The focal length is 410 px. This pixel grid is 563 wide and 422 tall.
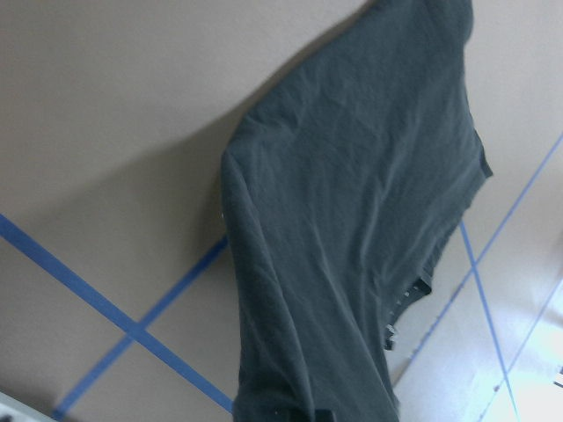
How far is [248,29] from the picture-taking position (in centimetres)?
32.5

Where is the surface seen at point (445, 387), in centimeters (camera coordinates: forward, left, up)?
(71.4, -28.6, -30.4)

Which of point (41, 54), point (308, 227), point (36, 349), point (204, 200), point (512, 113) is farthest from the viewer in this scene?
point (512, 113)

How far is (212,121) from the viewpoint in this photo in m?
0.321

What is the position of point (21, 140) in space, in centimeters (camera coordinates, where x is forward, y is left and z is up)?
(24.7, 15.8, 4.4)

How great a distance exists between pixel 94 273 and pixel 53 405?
100mm

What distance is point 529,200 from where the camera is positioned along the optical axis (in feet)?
2.503

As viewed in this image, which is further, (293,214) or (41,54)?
(293,214)

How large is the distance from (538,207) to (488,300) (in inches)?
8.69

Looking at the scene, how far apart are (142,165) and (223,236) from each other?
0.299ft

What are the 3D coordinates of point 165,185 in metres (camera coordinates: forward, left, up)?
(0.308, 0.087, 0.021)

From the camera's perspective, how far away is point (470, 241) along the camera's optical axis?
646 millimetres

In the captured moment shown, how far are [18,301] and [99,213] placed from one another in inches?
2.96

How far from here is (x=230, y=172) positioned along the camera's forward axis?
1.041 feet

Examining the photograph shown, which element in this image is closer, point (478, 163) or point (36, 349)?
point (36, 349)

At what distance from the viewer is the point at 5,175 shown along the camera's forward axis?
9.67 inches

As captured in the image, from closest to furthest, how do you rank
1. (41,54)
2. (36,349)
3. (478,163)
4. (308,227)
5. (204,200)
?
(41,54), (36,349), (204,200), (308,227), (478,163)

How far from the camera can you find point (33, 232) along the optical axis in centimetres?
26.1

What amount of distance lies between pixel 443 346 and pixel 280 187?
1.559 ft

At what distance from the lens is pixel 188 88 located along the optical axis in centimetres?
30.5

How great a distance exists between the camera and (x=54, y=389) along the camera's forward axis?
0.290 m

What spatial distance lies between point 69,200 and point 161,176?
64mm
